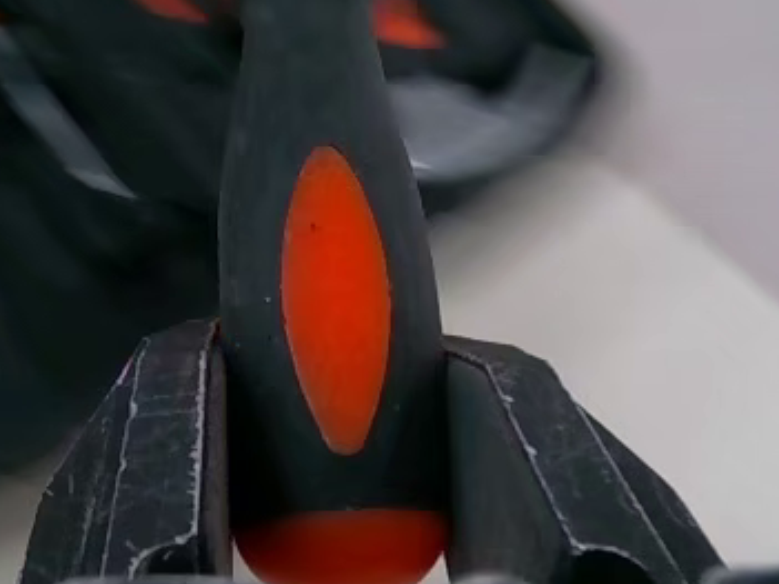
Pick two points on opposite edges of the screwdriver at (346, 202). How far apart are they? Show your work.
Physical size ≈ 2.3 cm
Opposite edges: (220, 210), (419, 198)
Size in pixels = √((419 − 220)² + (210 − 198)²) = 199 px
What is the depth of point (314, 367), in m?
0.090
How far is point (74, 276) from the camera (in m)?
0.229
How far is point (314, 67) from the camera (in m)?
0.103
